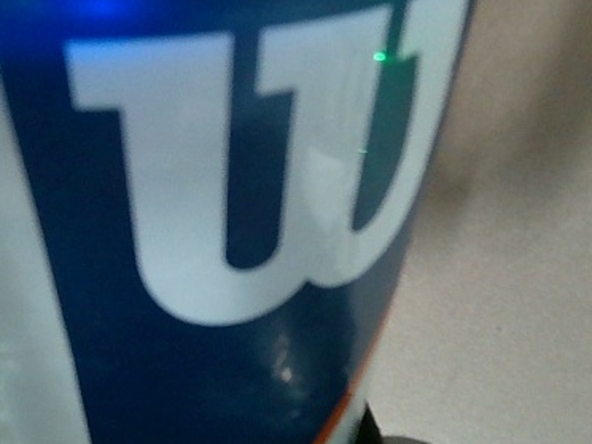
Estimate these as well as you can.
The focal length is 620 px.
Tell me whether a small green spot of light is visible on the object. Yes, near the upper right.
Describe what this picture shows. A blurry close-up of a shiny, curved dark blue and white object with a big white letter on it, in front of a plain beige-grey surface.
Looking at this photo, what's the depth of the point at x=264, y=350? The camera is 6.4 centimetres from the point at x=264, y=350.
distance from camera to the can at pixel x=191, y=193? I'd estimate 4.8 centimetres.
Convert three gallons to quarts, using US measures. 12 quarts
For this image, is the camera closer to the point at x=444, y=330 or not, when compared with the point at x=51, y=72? no
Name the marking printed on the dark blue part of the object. A large white letter W
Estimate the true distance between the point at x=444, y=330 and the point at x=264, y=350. About 11.9 centimetres.
